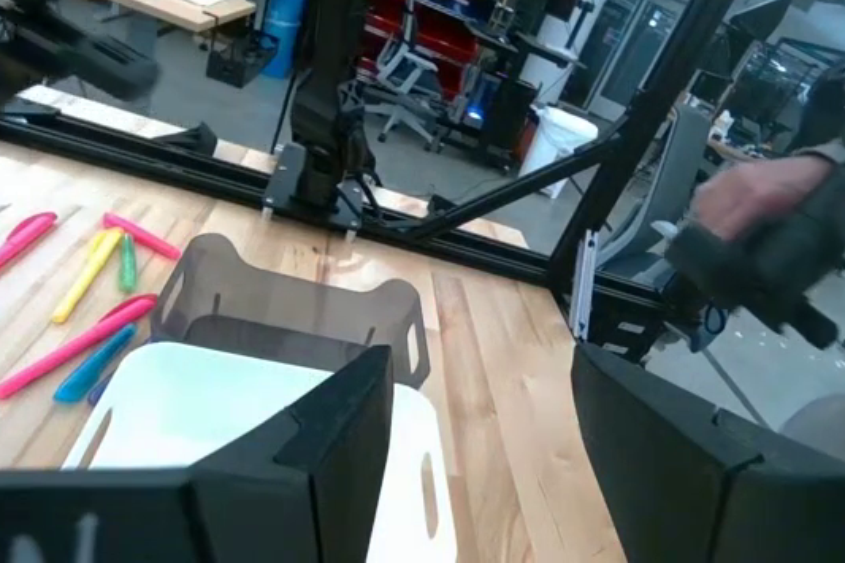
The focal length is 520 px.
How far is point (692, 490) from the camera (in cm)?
6.5
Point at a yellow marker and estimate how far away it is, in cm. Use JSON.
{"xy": [103, 243], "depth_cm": 48.2}
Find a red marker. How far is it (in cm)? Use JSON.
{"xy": [32, 229], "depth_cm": 46.3}
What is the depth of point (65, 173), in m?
0.565
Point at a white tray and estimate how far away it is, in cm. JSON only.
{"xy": [191, 395], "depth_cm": 33.6}
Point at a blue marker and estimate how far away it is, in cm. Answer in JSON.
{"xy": [84, 375], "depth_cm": 36.1}
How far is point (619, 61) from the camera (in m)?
4.358
